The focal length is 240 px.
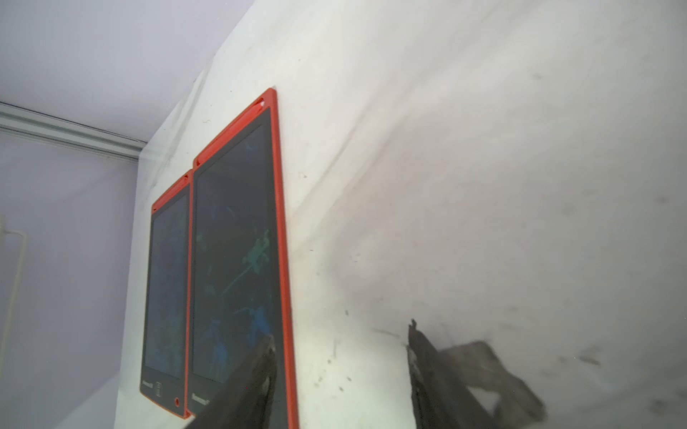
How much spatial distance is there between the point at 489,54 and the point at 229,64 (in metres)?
0.249

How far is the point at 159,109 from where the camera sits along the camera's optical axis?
0.402 m

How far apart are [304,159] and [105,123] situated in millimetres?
485

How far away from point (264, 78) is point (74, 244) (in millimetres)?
462

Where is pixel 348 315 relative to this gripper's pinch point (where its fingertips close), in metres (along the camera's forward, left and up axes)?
(0.027, -0.004, 0.001)

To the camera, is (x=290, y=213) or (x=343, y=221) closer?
(x=343, y=221)

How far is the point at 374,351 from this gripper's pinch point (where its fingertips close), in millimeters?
24

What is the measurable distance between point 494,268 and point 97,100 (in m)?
0.543

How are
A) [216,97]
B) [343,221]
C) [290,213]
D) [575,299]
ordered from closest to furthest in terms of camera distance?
[575,299] → [343,221] → [290,213] → [216,97]

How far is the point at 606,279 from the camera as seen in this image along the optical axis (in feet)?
0.226

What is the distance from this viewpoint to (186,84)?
1.161 ft

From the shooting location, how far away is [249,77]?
219mm

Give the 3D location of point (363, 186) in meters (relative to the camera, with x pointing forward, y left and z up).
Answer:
(0.126, -0.013, 0.012)

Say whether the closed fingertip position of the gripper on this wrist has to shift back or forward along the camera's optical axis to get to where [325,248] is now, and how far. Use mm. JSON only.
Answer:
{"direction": "forward", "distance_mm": 42}

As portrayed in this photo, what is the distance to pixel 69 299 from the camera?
0.389 metres

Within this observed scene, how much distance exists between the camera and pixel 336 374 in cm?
12.2

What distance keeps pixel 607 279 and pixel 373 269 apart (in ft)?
0.253

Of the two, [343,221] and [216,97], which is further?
[216,97]

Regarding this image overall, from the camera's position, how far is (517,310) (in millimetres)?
81

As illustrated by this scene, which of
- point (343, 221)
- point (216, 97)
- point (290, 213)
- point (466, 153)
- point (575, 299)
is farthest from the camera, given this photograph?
point (216, 97)

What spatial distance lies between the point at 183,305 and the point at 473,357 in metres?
0.262

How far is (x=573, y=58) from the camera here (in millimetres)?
79

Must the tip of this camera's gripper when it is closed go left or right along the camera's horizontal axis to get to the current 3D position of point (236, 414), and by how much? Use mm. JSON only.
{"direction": "left", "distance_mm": 27}

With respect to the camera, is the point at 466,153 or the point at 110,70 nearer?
the point at 466,153

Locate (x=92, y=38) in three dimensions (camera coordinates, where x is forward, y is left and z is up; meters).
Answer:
(0.280, 0.288, 0.187)

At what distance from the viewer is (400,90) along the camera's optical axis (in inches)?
4.65

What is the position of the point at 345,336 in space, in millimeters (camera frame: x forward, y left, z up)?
(121, -3, -60)
